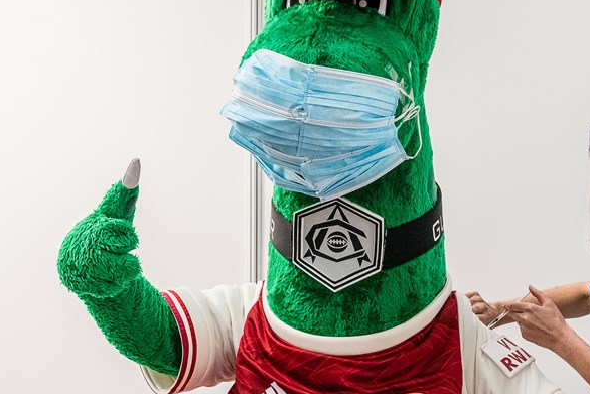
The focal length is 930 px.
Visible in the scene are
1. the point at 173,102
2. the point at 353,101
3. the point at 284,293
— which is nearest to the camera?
the point at 353,101

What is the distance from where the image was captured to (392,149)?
1153 millimetres

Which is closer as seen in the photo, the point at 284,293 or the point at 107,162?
the point at 284,293

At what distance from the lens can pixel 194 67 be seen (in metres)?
2.48

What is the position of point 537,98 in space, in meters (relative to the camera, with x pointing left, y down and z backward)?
(-0.57, -0.23, -2.16)

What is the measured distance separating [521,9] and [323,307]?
47.1 inches

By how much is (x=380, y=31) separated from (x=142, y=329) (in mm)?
520

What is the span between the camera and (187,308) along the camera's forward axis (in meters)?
1.39

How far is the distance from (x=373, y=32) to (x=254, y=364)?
0.49 m

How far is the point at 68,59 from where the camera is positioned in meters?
2.63

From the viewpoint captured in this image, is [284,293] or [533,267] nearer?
[284,293]

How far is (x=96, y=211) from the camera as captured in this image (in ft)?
4.17

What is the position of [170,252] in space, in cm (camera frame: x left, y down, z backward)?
(33, 15, -250)

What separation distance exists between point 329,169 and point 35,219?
1705 mm

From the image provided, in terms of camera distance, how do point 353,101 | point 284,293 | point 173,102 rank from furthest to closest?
point 173,102, point 284,293, point 353,101

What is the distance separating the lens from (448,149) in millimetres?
2227

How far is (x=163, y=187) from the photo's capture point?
8.23 ft

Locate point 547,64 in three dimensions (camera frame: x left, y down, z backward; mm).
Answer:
(-591, -310, -2154)

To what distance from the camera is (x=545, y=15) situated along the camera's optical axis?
2157mm

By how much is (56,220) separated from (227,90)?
2.02ft

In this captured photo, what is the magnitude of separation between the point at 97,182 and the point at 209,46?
0.49 m

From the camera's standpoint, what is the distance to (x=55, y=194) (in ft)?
8.68
